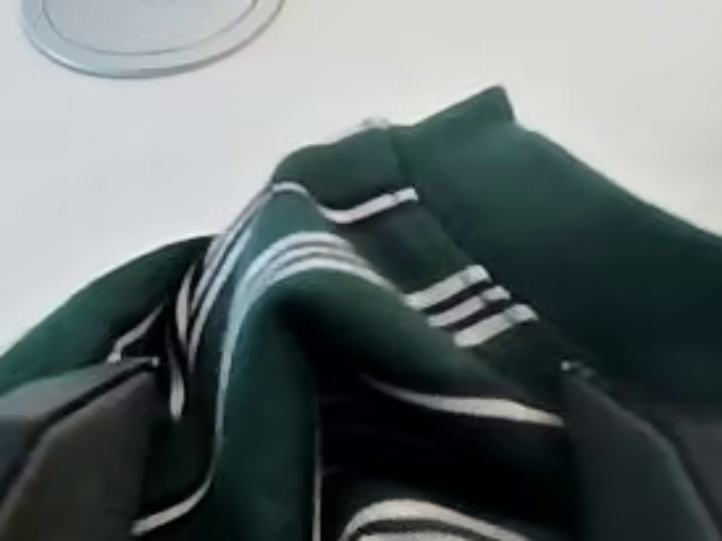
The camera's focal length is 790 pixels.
Question: Need the closer of point column 497, row 177 and point column 673, row 332 to the camera.
Answer: point column 673, row 332

Question: Need the closer of point column 22, row 64 and point column 313, row 502 to the camera.
Answer: point column 313, row 502

Question: Need the closer of point column 56, row 82 and point column 599, row 185 to the camera.
Answer: point column 599, row 185

Question: Please tell me the depth of point column 61, row 400 as seen from the camera. (Unit: centimetres) Number only.
Answer: 7.8

